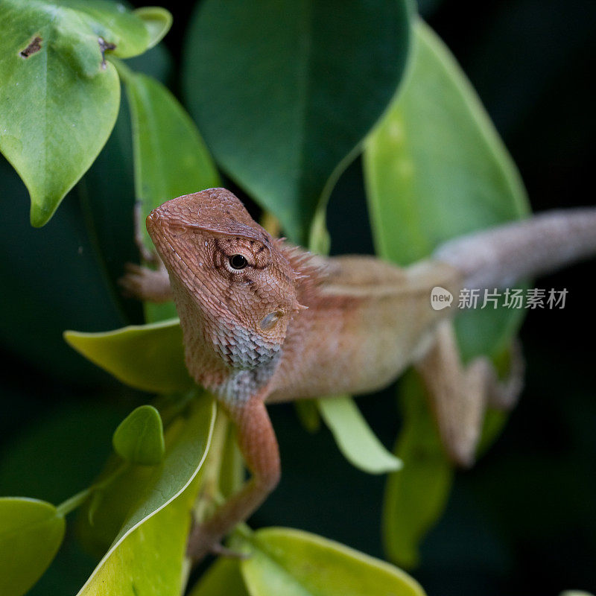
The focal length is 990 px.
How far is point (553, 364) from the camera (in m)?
0.232
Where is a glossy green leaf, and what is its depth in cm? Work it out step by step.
Location: (442, 177)
Edge pixels: (418, 22), (474, 353)
Size in pixels = √((474 − 418)² + (353 − 22)²) = 336 px
Actual size ≈ 6.5 cm
Depth = focal length × actual size / size in pixels = 990 × 6.5 / 336 = 19.2 cm
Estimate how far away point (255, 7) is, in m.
0.159
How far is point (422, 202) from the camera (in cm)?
19.3
